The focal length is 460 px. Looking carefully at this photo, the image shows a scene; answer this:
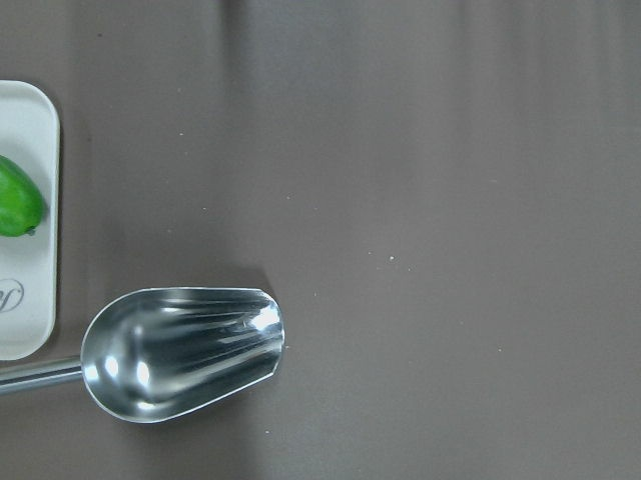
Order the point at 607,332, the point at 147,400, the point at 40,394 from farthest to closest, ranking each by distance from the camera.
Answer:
the point at 607,332 > the point at 40,394 > the point at 147,400

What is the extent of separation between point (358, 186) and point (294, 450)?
0.747ft

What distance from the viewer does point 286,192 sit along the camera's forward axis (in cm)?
38.9

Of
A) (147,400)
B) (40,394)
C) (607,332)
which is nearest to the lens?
(147,400)

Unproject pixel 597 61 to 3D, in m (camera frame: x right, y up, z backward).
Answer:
(0.241, 0.155, -0.404)

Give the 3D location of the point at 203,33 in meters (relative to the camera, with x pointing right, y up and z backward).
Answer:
(-0.098, 0.172, -0.387)

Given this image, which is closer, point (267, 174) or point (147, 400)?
point (147, 400)

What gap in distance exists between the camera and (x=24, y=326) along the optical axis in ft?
1.228

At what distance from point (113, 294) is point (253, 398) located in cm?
14.4

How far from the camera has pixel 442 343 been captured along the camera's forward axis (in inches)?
15.51

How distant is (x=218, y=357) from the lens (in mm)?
369

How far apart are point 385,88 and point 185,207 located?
19.6 cm

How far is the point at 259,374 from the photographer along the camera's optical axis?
37.3cm

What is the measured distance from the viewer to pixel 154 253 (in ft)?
1.256

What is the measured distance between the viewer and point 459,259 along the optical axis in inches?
15.58

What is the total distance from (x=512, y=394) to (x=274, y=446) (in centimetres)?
20.6

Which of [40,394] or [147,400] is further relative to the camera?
[40,394]

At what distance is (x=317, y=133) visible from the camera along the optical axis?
39.0 centimetres

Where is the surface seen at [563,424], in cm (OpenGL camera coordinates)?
(20.8, -16.1, -39.8)

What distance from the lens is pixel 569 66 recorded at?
0.402 meters

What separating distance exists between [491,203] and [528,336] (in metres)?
0.119

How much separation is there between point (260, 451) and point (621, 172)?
1.285 feet

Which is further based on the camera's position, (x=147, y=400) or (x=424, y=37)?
(x=424, y=37)
